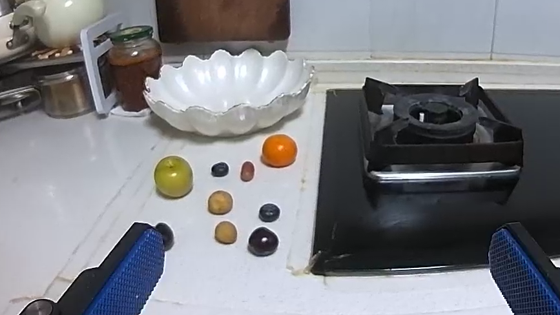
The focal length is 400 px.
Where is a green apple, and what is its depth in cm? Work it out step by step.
Pixel: (174, 177)
Endpoints: (173, 155), (173, 199)
Size in pixels = 199 - 155 = 44 px
Real size ~ 5.1 cm
Depth = focal length * real size / size in pixels = 400 * 5.1 / 44 = 46.4 cm
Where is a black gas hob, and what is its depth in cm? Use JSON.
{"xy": [515, 172], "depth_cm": 46.4}
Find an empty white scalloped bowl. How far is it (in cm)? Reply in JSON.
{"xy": [228, 93], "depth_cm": 72.3}
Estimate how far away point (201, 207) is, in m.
0.44
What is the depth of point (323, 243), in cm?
37.6
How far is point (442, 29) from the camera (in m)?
0.76
